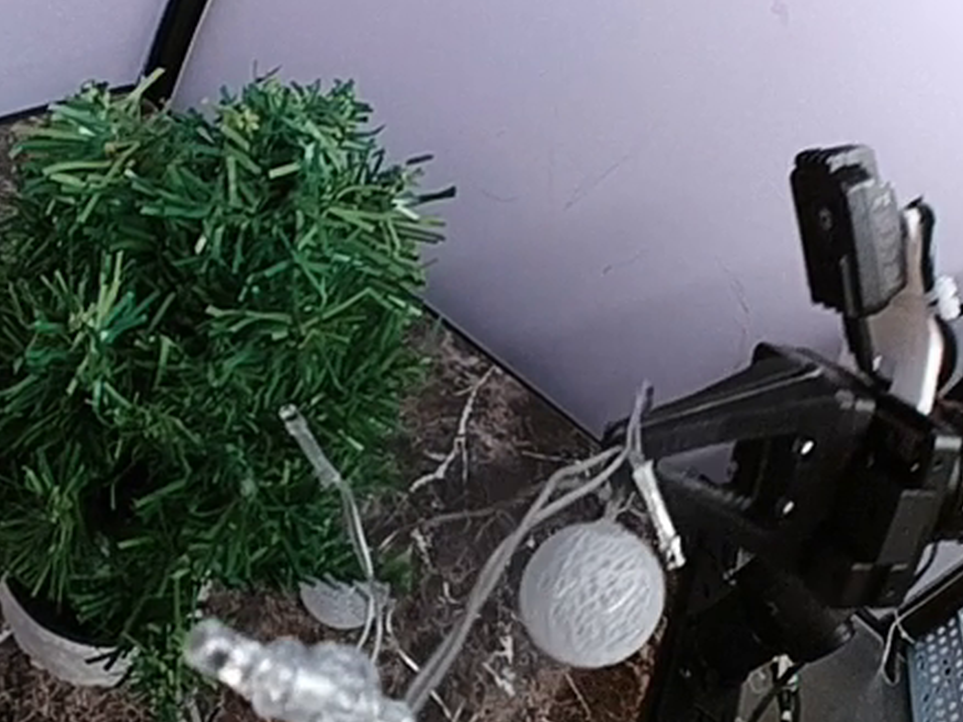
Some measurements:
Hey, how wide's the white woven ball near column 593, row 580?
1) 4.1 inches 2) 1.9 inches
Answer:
2
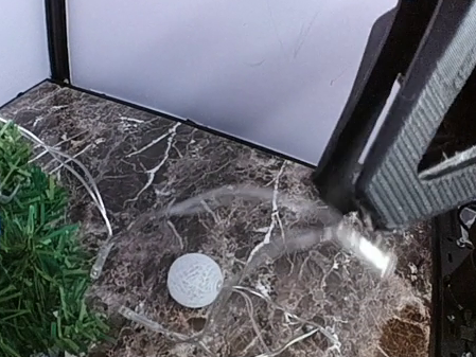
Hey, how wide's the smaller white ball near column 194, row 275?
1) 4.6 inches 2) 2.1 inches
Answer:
2
